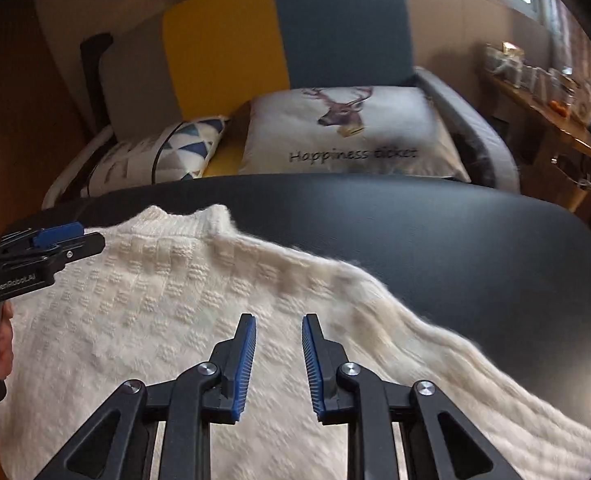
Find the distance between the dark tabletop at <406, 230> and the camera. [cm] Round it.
approx. 21 centimeters
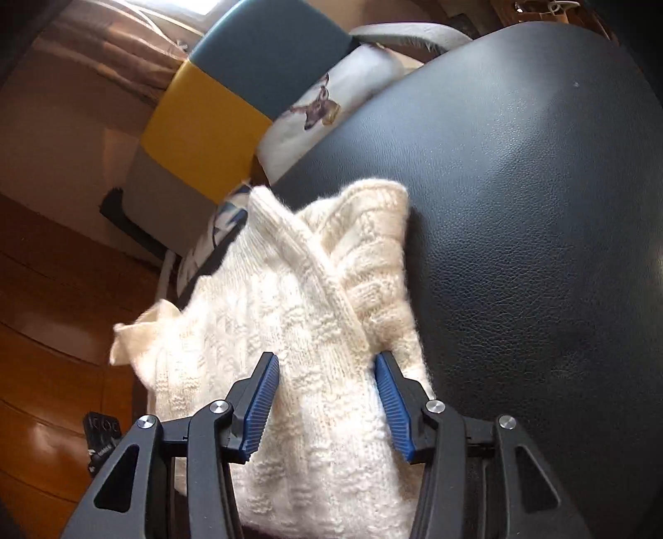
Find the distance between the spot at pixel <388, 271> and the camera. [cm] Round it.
approx. 13 centimeters
